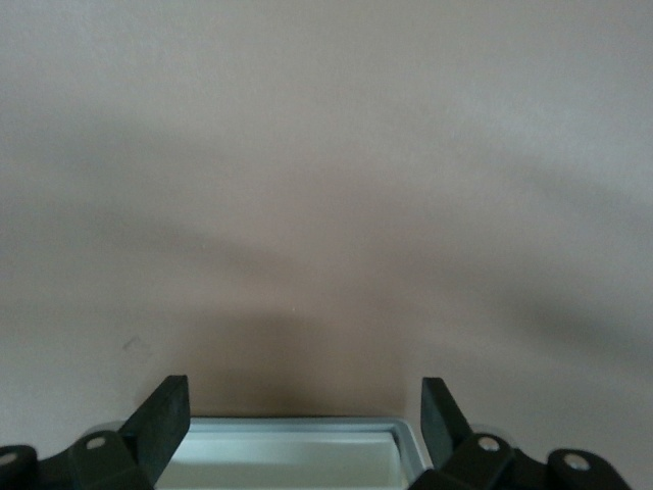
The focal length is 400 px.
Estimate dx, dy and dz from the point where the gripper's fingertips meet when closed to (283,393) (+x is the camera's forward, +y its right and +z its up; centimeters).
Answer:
(21.8, -3.5, -7.7)

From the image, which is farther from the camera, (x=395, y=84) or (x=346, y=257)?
(x=346, y=257)

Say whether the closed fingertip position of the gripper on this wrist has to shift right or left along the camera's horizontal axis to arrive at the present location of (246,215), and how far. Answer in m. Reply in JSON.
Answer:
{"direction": "left", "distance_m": 0.061}

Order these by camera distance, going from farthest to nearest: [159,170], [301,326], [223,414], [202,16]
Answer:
[223,414] → [301,326] → [159,170] → [202,16]

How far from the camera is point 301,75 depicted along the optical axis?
0.31 metres

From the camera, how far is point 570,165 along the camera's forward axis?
0.33 m

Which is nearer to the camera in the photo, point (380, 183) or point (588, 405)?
point (380, 183)

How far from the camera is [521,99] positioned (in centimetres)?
31.7

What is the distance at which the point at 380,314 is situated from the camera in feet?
1.19

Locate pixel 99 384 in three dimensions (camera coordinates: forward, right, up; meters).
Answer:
(0.376, -0.221, -0.129)

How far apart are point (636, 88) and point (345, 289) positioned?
28.8 cm

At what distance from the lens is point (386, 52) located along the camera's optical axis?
30.6cm

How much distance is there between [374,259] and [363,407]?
0.497 ft

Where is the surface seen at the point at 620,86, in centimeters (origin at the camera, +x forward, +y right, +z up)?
(31.6, 23.4, 13.1)

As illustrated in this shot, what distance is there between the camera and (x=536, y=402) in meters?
0.39

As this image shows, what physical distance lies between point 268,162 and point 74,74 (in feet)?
0.54

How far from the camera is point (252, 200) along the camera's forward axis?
334mm

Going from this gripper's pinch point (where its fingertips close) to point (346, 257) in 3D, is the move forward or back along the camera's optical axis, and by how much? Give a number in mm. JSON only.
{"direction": "forward", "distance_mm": 183}

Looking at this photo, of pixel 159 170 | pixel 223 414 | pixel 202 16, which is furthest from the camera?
pixel 223 414

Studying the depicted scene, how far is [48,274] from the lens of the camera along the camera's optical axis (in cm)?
34.7

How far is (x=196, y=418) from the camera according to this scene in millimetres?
388

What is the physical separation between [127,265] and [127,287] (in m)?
0.02

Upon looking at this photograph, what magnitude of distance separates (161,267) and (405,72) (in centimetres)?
26.2

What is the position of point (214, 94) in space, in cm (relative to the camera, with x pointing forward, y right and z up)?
(31.2, -9.1, 12.3)

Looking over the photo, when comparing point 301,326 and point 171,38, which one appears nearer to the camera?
point 171,38

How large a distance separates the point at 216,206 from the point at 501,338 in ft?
0.94

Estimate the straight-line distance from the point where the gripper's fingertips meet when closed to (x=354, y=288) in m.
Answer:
0.20
